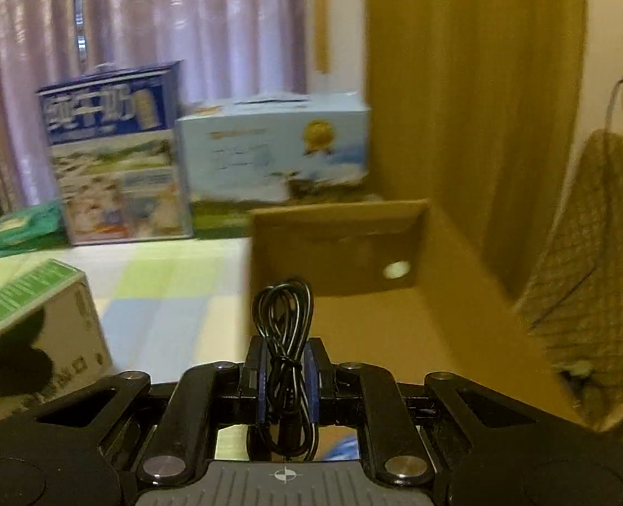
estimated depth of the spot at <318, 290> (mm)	521
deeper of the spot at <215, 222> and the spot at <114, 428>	spot at <215, 222>
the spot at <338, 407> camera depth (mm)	96
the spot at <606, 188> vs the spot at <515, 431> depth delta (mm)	564
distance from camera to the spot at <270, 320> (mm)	145
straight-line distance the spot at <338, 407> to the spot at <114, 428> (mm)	53
